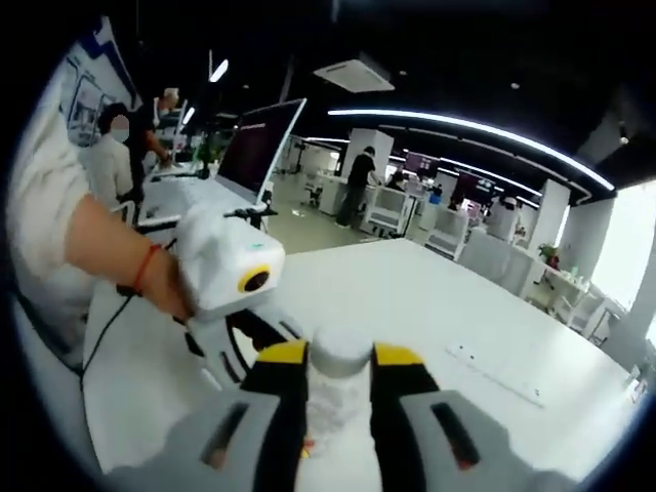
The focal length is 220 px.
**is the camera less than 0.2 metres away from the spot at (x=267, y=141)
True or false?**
False.

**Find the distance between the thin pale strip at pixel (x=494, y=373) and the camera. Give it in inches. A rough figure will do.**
11 inches.

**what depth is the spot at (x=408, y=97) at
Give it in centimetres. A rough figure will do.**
307 centimetres.

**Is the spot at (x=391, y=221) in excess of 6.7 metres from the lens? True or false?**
False.

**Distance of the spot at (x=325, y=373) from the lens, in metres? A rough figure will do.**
0.10 metres.

